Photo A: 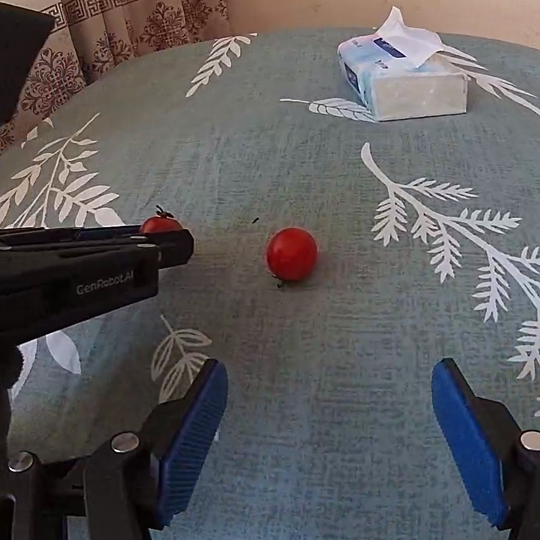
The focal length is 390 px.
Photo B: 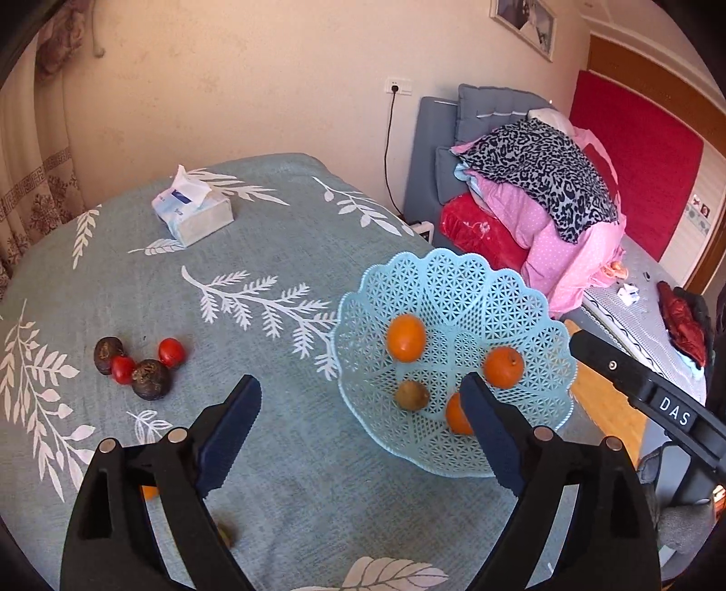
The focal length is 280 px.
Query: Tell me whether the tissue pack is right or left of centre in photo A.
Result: Right
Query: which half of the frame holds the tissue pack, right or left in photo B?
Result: Left
